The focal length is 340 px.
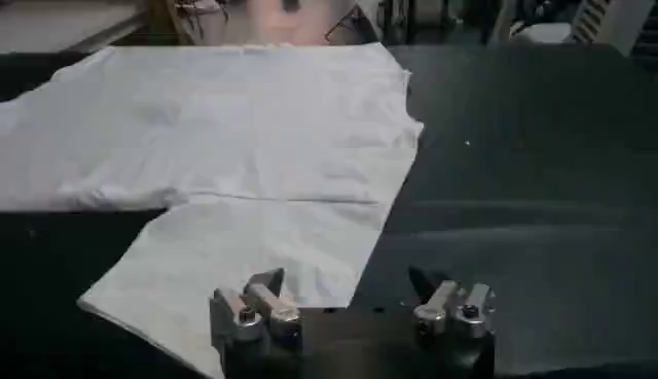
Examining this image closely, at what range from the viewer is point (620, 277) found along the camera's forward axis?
249mm

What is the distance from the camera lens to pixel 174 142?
0.416m

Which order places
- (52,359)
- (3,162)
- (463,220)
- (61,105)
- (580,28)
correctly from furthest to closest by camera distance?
(580,28) > (61,105) > (3,162) > (463,220) > (52,359)

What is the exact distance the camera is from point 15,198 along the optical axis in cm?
34.2

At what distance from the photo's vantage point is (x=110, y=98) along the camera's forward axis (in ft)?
1.719

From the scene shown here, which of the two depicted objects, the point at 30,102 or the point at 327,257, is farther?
the point at 30,102

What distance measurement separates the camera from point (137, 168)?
1.228 feet

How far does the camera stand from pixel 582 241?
278 mm

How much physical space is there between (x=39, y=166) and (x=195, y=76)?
0.279 meters

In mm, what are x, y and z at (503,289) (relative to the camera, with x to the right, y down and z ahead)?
(127, 70, 246)

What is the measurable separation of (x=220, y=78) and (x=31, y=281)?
404 millimetres

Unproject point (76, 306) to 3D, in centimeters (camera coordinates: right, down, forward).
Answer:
(-19.1, 8.4, 24.9)

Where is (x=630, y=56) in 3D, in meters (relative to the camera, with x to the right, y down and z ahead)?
(0.917, -0.422, 1.016)

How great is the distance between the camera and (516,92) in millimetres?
505

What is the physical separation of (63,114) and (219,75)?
9.33 inches

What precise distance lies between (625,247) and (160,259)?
38.2 cm

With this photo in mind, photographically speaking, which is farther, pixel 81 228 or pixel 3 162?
pixel 3 162

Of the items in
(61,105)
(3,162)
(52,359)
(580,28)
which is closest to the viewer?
(52,359)

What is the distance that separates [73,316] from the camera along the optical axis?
9.52 inches

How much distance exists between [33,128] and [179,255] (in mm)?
360

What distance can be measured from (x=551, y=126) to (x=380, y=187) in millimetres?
259

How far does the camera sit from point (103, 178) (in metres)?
0.362

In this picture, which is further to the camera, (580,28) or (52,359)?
(580,28)
